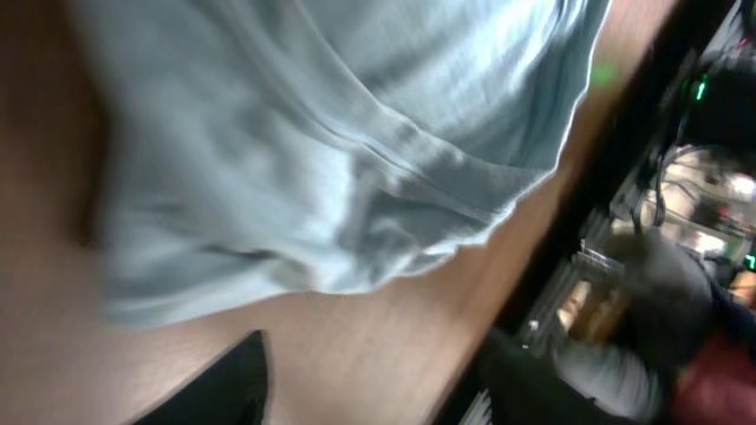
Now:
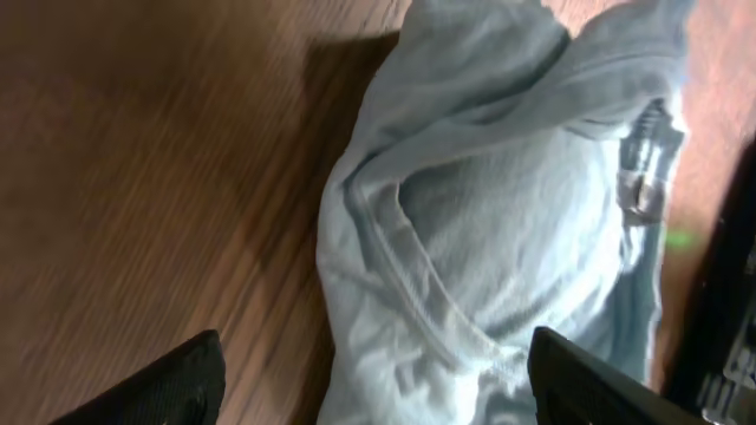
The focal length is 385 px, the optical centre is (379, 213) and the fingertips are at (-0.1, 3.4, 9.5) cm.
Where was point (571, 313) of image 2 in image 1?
[481, 78]
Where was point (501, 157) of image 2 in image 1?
out of view
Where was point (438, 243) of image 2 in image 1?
out of view
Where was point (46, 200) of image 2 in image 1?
out of view
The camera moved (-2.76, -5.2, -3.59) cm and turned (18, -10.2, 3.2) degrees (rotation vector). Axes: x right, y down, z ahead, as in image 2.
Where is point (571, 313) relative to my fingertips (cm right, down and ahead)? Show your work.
Match in image 1: (481, 78)
Lens distortion: small
Corrected for the turn = (481, 78) rotated by (-18, 10.2, -3.2) degrees = (546, 193)
Parallax in y = 193 − 313 = -120 px
Pixels from centre = 193 − 213 = -20 px
Depth = (focal length × move down − pixels from centre × move ahead) ÷ parallax = (385 × (-5.2) − (-20) × (-3.59)) ÷ (-120) = (-2002 − 71.8) ÷ (-120) = -2073.8 ÷ (-120) = 17.3 cm
Right of the camera = (x − centre x) × depth ÷ focal length = (571 − 379) × 17.3 ÷ 385 = 8.6 cm
Down from the camera = (y − centre y) × depth ÷ focal length = (313 − 213) × 17.3 ÷ 385 = 4.5 cm
Offset = (right, down, depth) − fingertips = (8.6, 4.5, 17.3) − (-0.1, 3.4, 9.5) = (8.7, 1.1, 7.8) cm
If I closed now, would that point be between the fingertips? no
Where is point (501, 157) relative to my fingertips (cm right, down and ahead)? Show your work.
Match in image 1: out of view, so can't triangulate
Estimated depth ≈ 12.9 cm
Right of the camera = (x − centre x) × depth ÷ focal length = (501 − 379) × 12.9 ÷ 385 = 4.1 cm
Down from the camera = (y − centre y) × depth ÷ focal length = (157 − 213) × 12.9 ÷ 385 = -1.9 cm
Offset = (right, down, depth) − fingertips = (4.1, -1.9, 12.9) − (-0.1, 3.4, 9.5) = (4.2, -5.3, 3.4) cm
If I closed now, would that point be between the fingertips? no
